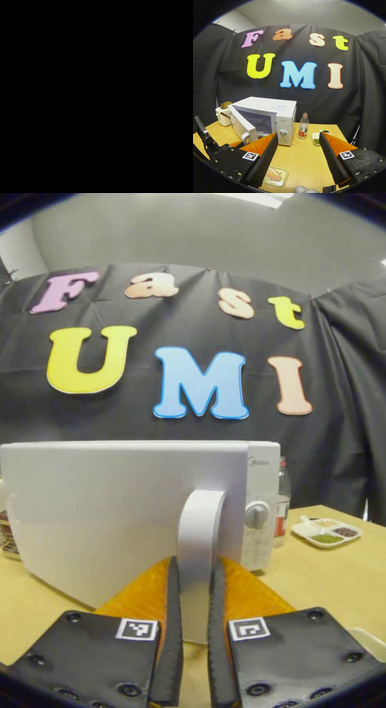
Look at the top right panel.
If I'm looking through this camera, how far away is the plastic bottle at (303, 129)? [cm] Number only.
51.2
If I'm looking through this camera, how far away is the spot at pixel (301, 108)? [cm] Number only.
83.7
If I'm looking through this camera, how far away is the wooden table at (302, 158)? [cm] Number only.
34.2
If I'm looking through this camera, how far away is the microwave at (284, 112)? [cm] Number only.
43.7
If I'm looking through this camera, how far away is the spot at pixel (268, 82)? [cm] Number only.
85.8
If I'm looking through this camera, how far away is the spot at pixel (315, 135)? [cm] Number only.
54.5
